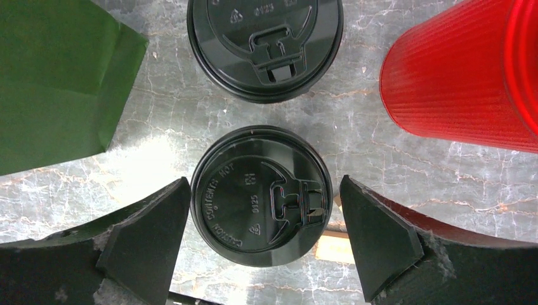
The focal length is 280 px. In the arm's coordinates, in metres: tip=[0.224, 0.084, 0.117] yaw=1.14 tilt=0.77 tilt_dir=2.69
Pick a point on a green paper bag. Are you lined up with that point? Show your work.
Green paper bag: pixel (72, 52)
Where the gripper would land, going straight down: (264, 183)
Gap right in the image ≈ -0.113 m
Gap up in the image ≈ 0.074 m
Image right, in the arm's axes = (cos(yaw), sin(yaw)) = (cos(1.14), sin(1.14)) = (0.418, 0.909)
Image up, in the arm's axes = (-sin(yaw), cos(yaw)) = (-0.909, 0.418)
Move = gap right × image right + gap up × image up = -0.113 × (0.418, 0.909) + 0.074 × (-0.909, 0.418) = (-0.114, -0.072) m
Target = tip + move = (0.224, 0.084) + (-0.114, -0.072) = (0.110, 0.012) m
Distance to move = √((-0.114)² + (-0.072)²) = 0.135 m
Lined up (within 0.02 m)? 0.135 ≥ 0.02, so no
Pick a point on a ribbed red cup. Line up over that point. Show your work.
Ribbed red cup: pixel (458, 82)
Where the gripper would land, going straight down: (264, 183)
Gap right in the image ≈ 0.109 m
Gap up in the image ≈ 0.055 m
Image right, in the arm's axes = (cos(yaw), sin(yaw)) = (cos(1.14), sin(1.14)) = (0.418, 0.909)
Image up, in the arm's axes = (-sin(yaw), cos(yaw)) = (-0.909, 0.418)
Move = gap right × image right + gap up × image up = 0.109 × (0.418, 0.909) + 0.055 × (-0.909, 0.418) = (-0.004, 0.122) m
Target = tip + move = (0.224, 0.084) + (-0.004, 0.122) = (0.220, 0.206) m
Distance to move = √((-0.004)² + 0.122²) = 0.122 m
Lined up before the move (within 0.02 m)? 0.122 ≥ 0.02, so no
